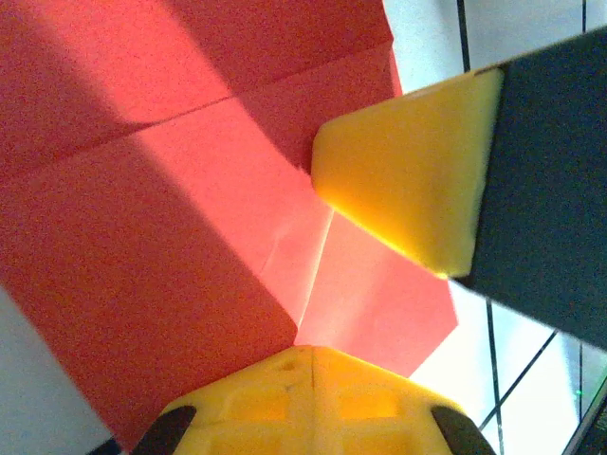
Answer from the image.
### Does the spot at 543,91 lie beyond 0.1 meters of the camera? Format: JSON
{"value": false}

### Does the paper at 171,209 lie beyond 0.11 meters of the camera? Format: JSON
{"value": false}

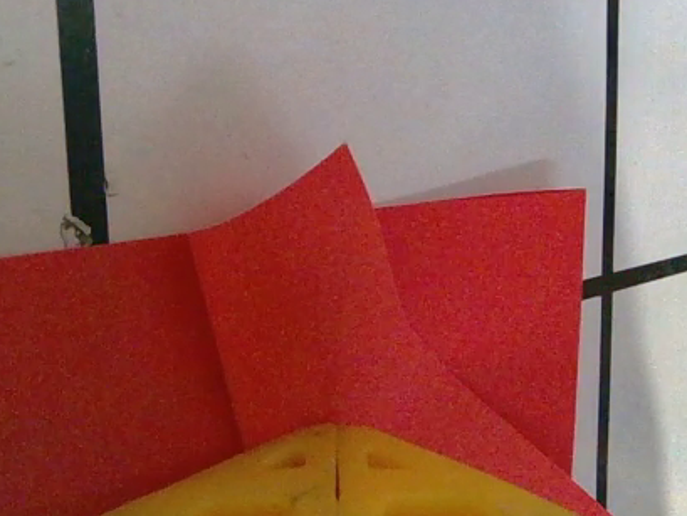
### Does the spot at 655,328 lie beyond 0.2 meters of the camera? Format: JSON
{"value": false}

### Does the spot at 71,247 lie beyond 0.041 meters of the camera? Format: JSON
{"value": true}

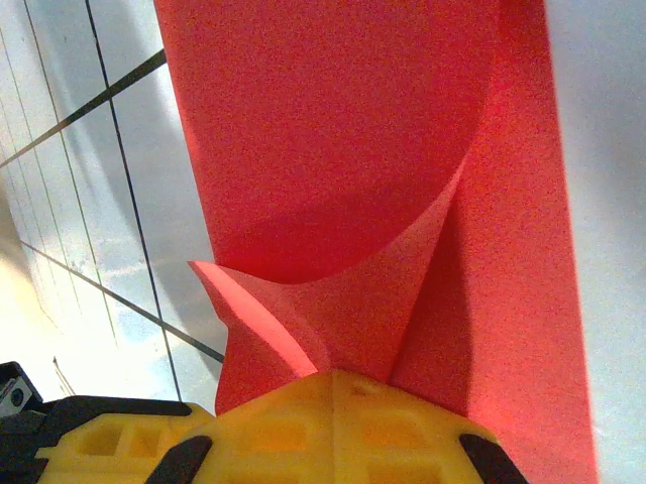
### Does the sheet at 352,151 lie beyond 0.14 meters of the camera? Format: JSON
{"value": false}

### Does the spot at 109,171 lie beyond 0.079 meters of the camera? Format: JSON
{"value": true}

